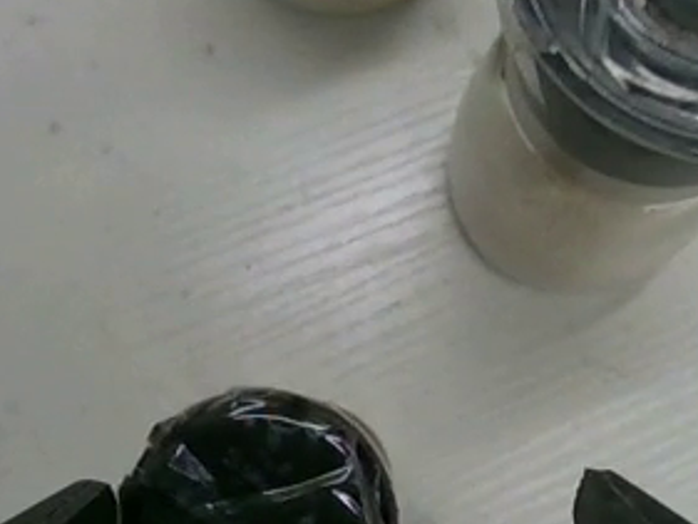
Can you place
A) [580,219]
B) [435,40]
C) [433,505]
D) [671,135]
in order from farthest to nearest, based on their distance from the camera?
1. [435,40]
2. [433,505]
3. [580,219]
4. [671,135]

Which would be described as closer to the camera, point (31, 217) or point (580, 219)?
point (580, 219)

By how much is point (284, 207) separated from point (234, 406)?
119mm

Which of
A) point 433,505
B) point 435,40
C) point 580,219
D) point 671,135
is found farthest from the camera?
point 435,40

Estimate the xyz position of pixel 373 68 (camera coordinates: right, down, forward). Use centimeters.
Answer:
(0.7, -5.0, 26.2)

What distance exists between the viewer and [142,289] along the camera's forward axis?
0.255 m

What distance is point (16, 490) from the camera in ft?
0.811

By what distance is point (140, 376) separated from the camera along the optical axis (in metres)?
0.251

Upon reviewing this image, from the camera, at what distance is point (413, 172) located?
10.11 inches

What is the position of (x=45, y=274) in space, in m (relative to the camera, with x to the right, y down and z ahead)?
(-0.079, 0.004, 0.257)

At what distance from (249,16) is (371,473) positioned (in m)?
0.159

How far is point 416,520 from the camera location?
24.1 cm

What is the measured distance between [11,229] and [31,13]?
58 mm

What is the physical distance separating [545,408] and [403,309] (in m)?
0.044

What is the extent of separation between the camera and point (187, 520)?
136 mm

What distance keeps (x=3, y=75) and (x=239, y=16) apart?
0.211ft

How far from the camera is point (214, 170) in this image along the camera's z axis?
0.260 metres

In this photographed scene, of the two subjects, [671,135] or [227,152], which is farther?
[227,152]

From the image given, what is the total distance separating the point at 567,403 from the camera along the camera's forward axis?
0.802ft

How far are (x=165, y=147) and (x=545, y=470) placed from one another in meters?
0.129

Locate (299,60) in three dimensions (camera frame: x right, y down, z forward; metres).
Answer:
(-0.013, -0.052, 0.263)

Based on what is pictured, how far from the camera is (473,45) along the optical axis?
0.262 m

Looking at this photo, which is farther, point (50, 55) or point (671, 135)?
point (50, 55)
